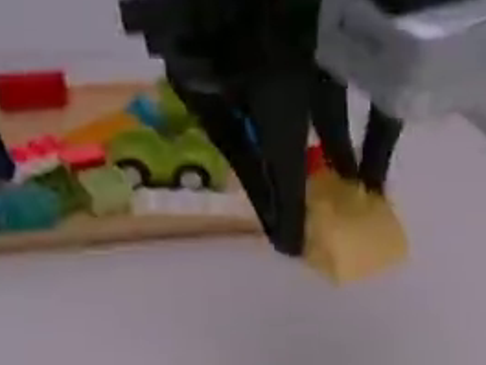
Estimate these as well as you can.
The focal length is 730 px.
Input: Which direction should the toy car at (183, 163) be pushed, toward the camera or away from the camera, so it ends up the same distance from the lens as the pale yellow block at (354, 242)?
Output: toward the camera
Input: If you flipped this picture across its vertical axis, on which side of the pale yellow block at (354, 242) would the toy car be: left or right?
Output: right
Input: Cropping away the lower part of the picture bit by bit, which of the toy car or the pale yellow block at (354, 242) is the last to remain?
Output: the toy car
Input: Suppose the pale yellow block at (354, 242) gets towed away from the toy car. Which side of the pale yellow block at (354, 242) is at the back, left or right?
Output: left
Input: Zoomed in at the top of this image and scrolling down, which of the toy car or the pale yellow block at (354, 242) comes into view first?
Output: the toy car
